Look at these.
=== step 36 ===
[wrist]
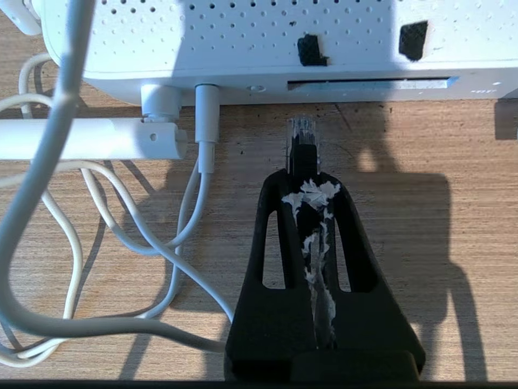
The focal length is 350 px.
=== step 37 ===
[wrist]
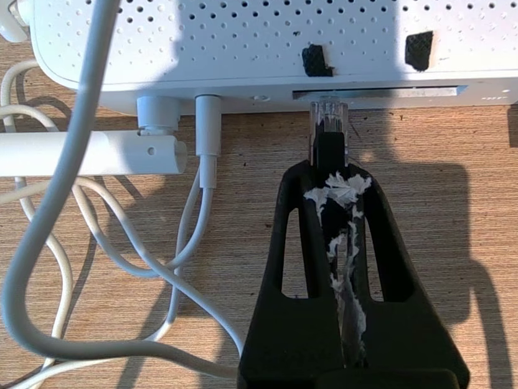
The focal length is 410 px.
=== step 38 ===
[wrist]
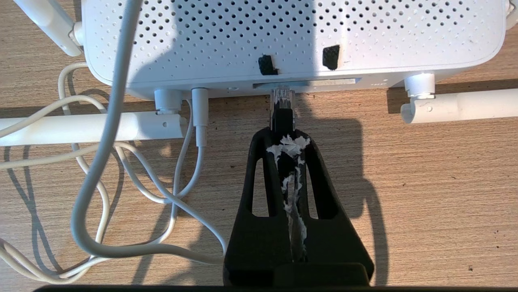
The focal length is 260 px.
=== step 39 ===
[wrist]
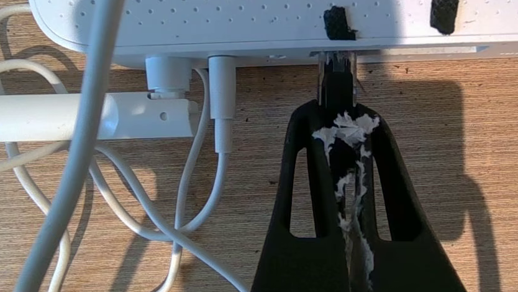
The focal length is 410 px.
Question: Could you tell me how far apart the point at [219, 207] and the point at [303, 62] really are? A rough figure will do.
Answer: 6cm

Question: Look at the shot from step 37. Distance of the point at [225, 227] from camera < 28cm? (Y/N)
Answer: Y

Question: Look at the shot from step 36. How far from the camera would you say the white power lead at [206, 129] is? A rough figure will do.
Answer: 12cm

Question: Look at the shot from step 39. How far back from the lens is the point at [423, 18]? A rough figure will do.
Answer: 11cm

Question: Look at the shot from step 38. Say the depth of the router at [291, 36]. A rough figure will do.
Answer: 12cm

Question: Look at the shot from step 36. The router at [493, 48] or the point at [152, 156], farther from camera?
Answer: The point at [152, 156]

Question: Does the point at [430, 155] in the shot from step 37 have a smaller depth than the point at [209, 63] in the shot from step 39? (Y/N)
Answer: N

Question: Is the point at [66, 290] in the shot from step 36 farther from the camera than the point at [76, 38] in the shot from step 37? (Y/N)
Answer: Y

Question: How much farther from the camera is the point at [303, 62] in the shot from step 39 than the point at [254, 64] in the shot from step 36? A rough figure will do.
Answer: 3cm

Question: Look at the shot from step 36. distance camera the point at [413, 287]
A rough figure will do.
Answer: 13cm

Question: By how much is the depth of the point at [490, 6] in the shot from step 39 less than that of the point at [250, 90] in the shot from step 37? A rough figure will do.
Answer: 2cm

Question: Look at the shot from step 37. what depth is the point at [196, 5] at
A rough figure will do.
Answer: 12cm

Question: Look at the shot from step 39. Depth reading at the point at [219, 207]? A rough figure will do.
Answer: 15cm

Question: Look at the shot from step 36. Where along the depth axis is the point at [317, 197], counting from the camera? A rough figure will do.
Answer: 11cm

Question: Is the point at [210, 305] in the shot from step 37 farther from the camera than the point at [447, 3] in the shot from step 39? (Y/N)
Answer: Y

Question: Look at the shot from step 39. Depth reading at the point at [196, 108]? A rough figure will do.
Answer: 13cm

